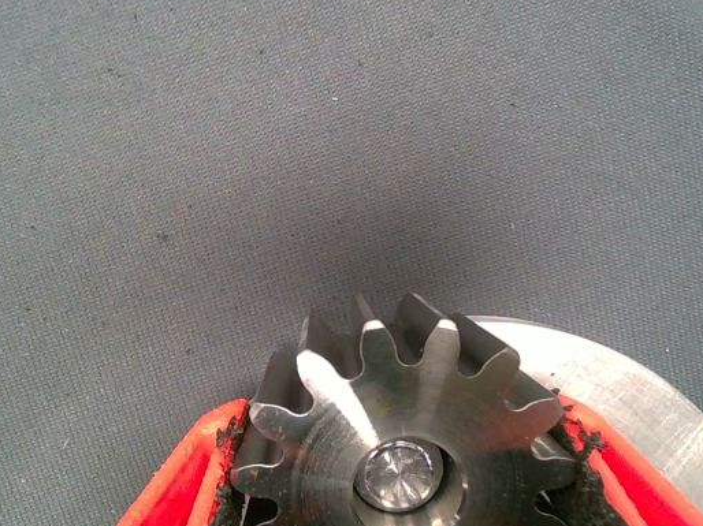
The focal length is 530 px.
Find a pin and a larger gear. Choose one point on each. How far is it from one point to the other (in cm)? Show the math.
Pin: pixel (401, 480), depth ≈ 7.6 cm
Larger gear: pixel (328, 455), depth ≈ 7.3 cm
Offset across the image ≈ 1.1 cm
Depth offset = 7.6 - 7.3 = 0.3 cm
Total distance = √(offset across the image² + depth offset²) = √(1.1² + 0.3²) = 1.1 cm
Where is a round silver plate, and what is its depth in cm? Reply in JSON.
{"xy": [648, 413], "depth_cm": 10.8}
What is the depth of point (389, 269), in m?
0.108
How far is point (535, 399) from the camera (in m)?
0.074
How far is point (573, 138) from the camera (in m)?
0.107
